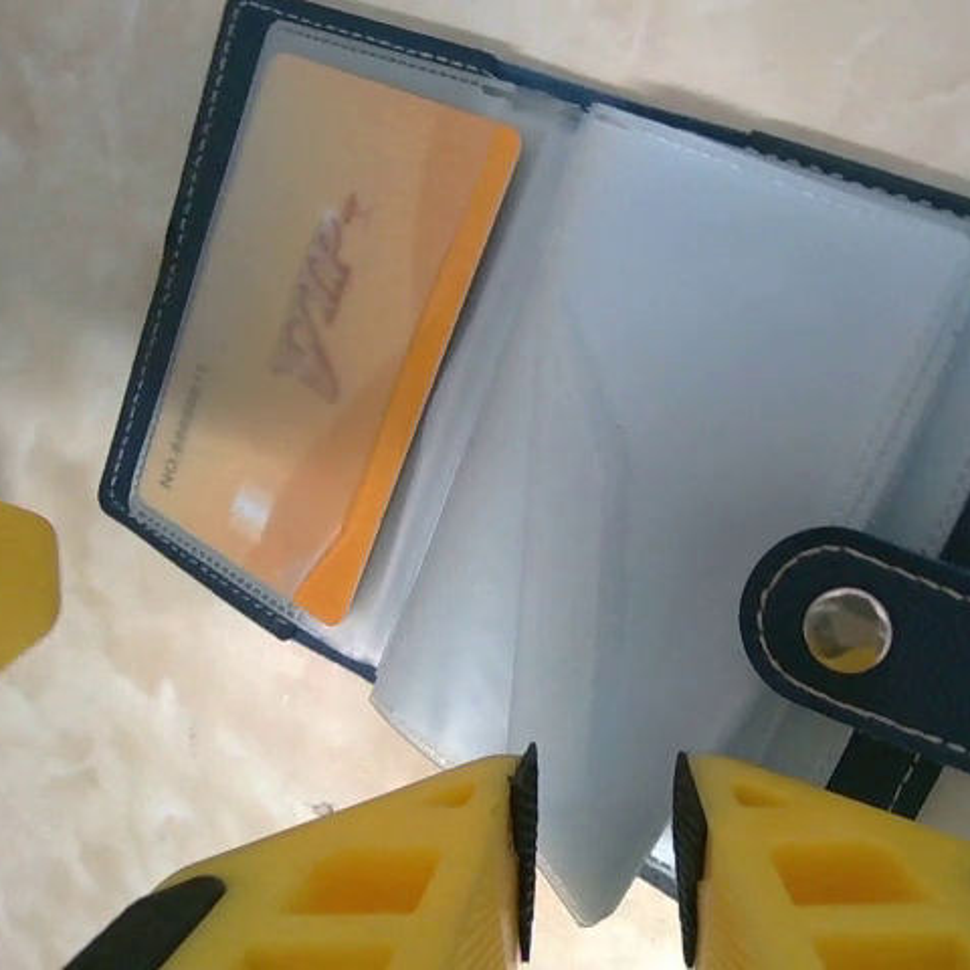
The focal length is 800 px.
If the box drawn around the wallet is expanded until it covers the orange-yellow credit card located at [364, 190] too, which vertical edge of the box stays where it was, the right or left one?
Right

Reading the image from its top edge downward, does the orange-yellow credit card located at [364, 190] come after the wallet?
No

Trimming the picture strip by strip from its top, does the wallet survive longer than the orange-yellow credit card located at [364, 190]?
Yes

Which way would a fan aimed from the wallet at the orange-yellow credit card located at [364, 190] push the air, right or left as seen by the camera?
Left

